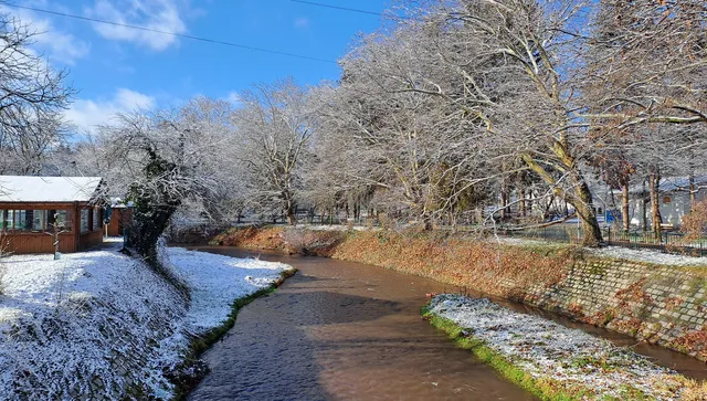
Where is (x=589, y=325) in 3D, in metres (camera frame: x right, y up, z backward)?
(7.10, -3.76, -13.11)

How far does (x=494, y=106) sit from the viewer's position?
608 inches

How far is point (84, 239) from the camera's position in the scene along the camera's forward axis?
17.9 meters

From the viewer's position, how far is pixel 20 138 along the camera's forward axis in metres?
7.73

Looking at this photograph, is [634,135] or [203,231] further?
[203,231]

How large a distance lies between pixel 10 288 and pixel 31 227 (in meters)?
9.52

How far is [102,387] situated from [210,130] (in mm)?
15302

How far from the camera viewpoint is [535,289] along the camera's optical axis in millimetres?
16484

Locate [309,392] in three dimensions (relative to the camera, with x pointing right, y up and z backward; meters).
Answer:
(-0.87, -3.83, -8.68)

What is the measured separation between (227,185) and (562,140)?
16728 millimetres

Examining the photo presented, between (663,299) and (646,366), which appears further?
(663,299)

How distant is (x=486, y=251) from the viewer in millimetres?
20625

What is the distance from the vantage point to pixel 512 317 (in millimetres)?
13297

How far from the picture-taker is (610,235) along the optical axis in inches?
768

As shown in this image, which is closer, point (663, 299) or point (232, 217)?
point (663, 299)

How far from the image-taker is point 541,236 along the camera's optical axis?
69.4ft

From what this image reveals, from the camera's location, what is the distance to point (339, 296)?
17.8 metres

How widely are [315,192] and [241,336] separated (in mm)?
23552

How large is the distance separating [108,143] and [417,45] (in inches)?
501

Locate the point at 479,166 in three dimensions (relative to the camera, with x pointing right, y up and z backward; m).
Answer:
(5.91, 1.60, -20.33)

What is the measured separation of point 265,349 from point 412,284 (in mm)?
10816

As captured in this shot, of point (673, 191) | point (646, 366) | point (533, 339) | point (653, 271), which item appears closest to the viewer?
point (646, 366)

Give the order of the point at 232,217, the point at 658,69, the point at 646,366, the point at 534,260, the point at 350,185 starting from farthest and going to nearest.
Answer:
1. the point at 232,217
2. the point at 350,185
3. the point at 534,260
4. the point at 646,366
5. the point at 658,69
